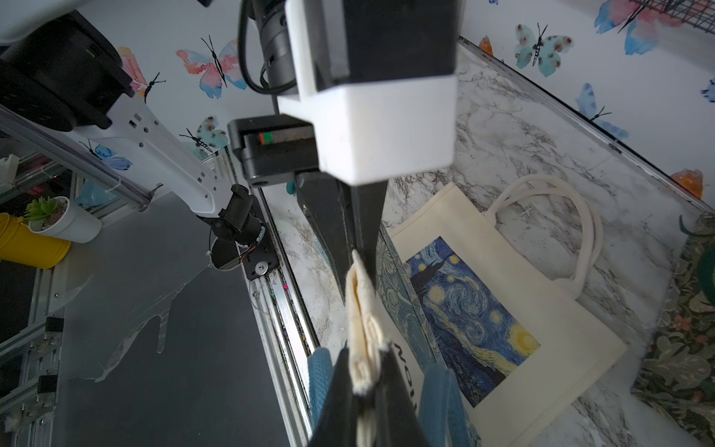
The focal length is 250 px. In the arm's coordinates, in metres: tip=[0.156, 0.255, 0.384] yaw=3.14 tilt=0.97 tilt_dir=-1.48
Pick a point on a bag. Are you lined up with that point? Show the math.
Bag: pixel (361, 302)
Spot straight below the gripper: (391, 367)
Gap right in the picture ≈ 0.001 m
Gap up in the picture ≈ 0.021 m
Picture right, in the arm's axes = (cos(yaw), sin(yaw)) = (cos(3.14), sin(3.14)) = (-1.000, 0.002)
Picture up, in the arm's axes = (-sin(yaw), cos(yaw)) = (-0.002, -1.000)
Move = gap right * picture right + gap up * picture up = 0.001 * (-1.000, 0.002) + 0.021 * (-0.002, -1.000) = (-0.001, -0.021) m
Target = tip + move = (0.156, 0.255) + (-0.001, -0.021) = (0.155, 0.234) m
Distance to move = sqrt((-0.001)^2 + (-0.021)^2) = 0.021 m
Lined up (within 0.02 m)? 0.021 >= 0.02, so no
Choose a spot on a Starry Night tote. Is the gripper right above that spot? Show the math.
Starry Night tote: pixel (503, 309)
Spot straight below the gripper: (391, 367)
Gap right in the picture ≈ 0.197 m
Gap up in the picture ≈ 0.084 m
Picture right, in the arm's axes = (cos(yaw), sin(yaw)) = (cos(3.14), sin(3.14)) = (-1.000, 0.002)
Picture up, in the arm's axes = (-sin(yaw), cos(yaw)) = (-0.002, -1.000)
Move = gap right * picture right + gap up * picture up = 0.197 * (-1.000, 0.002) + 0.084 * (-0.002, -1.000) = (-0.197, -0.084) m
Target = tip + move = (0.156, 0.255) + (-0.197, -0.084) = (-0.041, 0.171) m
Distance to move = sqrt((-0.197)^2 + (-0.084)^2) = 0.214 m
Lined up (within 0.02 m)? 0.214 >= 0.02, so no
